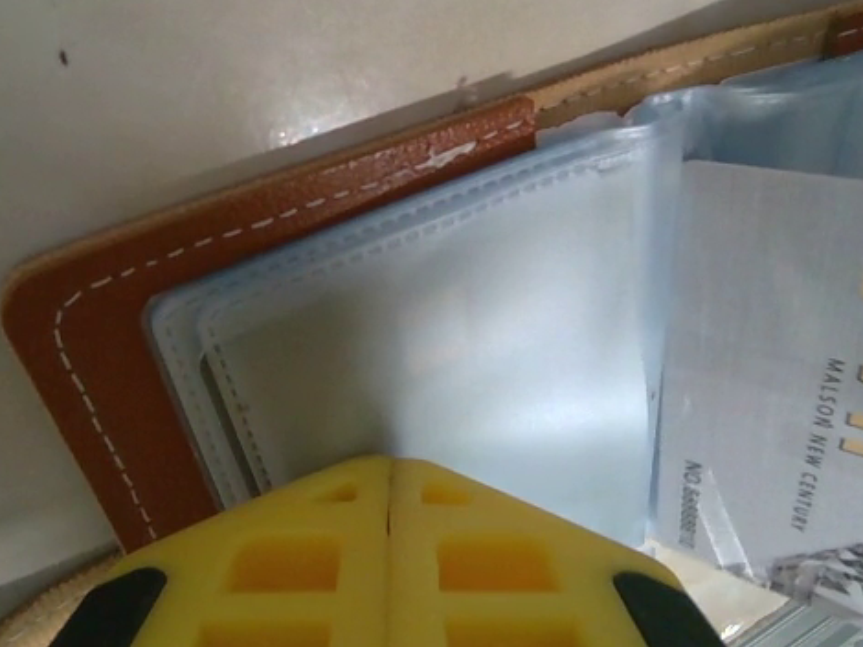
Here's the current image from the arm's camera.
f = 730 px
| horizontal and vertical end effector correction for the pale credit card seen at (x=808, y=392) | Right by 5.5 cm, up by 1.2 cm |
